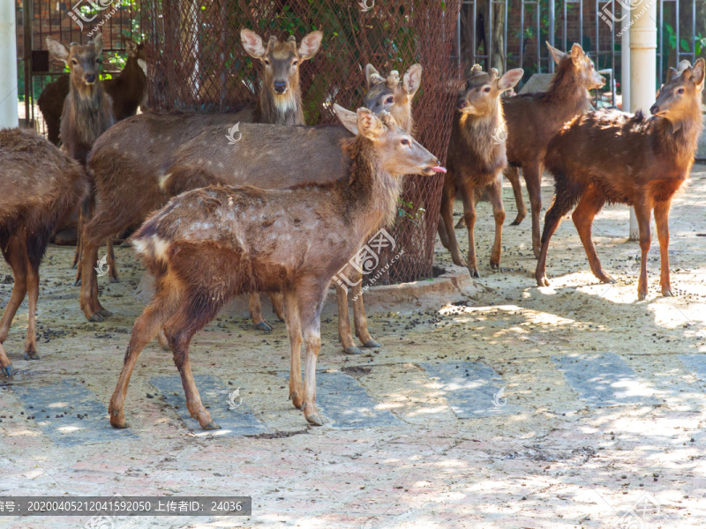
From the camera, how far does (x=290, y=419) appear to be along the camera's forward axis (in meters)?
11.2

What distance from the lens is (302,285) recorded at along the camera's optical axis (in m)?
11.0

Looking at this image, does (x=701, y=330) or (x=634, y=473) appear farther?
(x=701, y=330)

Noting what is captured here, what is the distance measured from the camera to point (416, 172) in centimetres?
1208

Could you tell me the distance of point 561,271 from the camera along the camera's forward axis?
65.2 ft

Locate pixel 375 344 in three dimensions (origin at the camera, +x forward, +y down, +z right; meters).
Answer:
(14.47, 0.62, 0.17)

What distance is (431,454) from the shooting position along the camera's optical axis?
10.1 metres

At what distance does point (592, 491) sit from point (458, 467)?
2.88ft

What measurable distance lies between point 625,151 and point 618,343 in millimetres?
3350

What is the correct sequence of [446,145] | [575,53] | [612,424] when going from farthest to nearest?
[575,53] > [446,145] > [612,424]

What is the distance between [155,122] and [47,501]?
289 inches

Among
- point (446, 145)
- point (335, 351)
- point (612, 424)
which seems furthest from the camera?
point (446, 145)

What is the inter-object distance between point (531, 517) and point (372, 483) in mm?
1067

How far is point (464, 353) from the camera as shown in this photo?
14025 millimetres

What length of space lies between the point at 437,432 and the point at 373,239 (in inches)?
244

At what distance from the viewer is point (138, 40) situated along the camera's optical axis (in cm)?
3095

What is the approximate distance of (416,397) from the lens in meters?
12.1

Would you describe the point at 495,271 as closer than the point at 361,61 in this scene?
No

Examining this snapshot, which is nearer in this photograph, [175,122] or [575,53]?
[175,122]

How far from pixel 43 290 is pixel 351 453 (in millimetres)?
8550

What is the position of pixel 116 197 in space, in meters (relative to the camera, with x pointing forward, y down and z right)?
(15.61, -0.56, -1.97)

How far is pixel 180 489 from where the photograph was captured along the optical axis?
8.98 m

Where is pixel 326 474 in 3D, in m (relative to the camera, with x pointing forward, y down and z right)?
(9.49, 1.07, -0.14)
